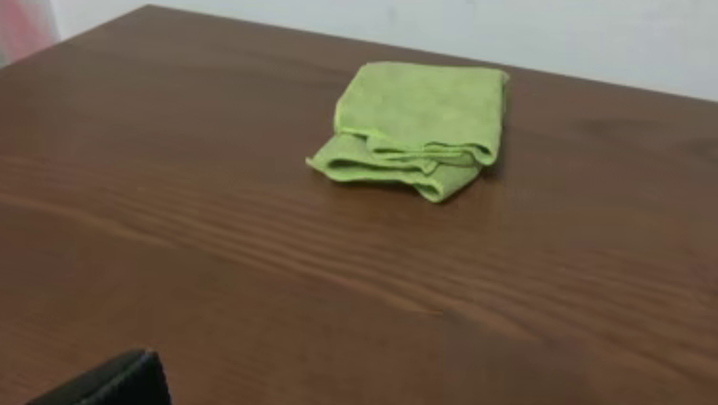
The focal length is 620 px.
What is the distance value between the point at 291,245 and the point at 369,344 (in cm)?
9.3

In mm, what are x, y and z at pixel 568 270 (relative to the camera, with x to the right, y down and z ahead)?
(126, 41, 362)

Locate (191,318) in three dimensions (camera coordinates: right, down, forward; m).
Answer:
(-0.086, 0.060, 0.344)

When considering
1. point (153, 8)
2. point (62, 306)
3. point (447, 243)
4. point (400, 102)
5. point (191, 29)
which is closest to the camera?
point (62, 306)

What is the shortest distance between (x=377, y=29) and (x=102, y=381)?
0.63 meters

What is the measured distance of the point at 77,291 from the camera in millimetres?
364

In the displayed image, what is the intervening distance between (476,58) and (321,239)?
1.118 feet

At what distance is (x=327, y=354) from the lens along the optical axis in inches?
12.62

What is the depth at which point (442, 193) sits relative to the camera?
0.41 m

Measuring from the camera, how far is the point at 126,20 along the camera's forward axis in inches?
27.81

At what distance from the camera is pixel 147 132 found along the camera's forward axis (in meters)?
0.50

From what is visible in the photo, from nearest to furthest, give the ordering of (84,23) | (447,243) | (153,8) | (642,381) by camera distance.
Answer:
(642,381) < (447,243) < (153,8) < (84,23)

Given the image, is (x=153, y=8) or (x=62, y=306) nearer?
(x=62, y=306)

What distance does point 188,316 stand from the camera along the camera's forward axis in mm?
346

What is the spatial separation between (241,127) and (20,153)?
155 millimetres

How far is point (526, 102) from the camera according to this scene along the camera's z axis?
1.779 ft

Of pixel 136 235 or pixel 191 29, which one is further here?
pixel 191 29

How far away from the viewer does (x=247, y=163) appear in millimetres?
465

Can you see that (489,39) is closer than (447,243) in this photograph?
No

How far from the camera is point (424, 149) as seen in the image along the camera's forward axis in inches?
16.33

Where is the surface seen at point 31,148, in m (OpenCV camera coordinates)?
(-0.236, -0.041, 0.487)

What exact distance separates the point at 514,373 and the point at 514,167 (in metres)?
0.19

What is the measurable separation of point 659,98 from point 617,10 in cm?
9.4
